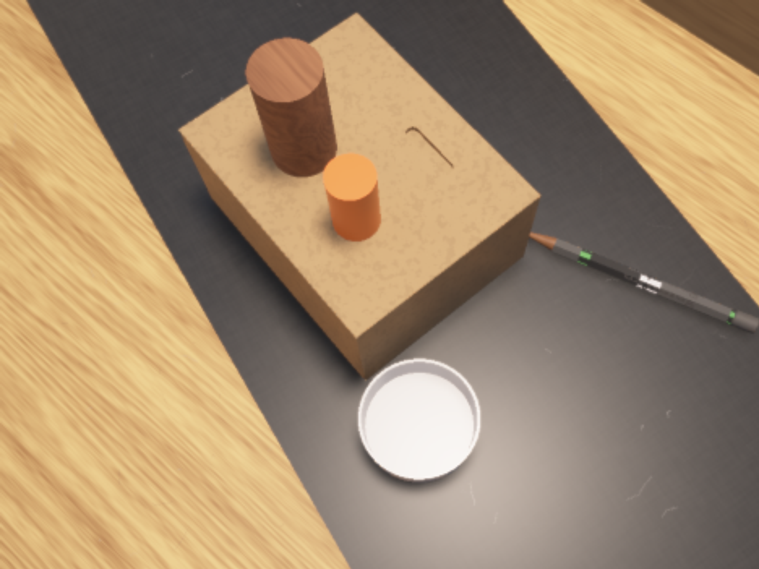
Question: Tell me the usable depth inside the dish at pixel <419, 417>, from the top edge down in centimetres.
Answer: About 1.8 cm.

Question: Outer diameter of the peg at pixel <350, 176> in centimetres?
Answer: About 2.5 cm.

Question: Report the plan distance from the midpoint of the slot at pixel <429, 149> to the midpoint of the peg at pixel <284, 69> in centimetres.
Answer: About 6.6 cm.

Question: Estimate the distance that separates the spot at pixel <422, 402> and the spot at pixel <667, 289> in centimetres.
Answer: About 15.6 cm.

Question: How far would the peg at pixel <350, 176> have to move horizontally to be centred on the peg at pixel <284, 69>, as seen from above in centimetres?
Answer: About 5.1 cm.

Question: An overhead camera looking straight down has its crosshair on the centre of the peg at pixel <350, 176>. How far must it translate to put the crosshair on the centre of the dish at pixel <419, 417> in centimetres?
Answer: About 9.5 cm.

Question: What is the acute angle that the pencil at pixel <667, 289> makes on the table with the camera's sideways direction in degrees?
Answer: About 26 degrees.

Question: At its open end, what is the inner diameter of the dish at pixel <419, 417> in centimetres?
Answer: About 6.2 cm.

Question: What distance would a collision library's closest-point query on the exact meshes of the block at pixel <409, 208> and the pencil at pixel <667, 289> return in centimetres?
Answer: About 0.8 cm.

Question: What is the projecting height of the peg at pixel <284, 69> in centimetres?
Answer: About 6.5 cm.

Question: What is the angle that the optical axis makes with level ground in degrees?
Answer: About 67 degrees.

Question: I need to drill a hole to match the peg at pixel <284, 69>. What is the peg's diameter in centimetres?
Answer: About 3.5 cm.

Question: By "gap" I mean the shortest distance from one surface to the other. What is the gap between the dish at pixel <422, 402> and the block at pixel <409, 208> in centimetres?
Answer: About 0.7 cm.

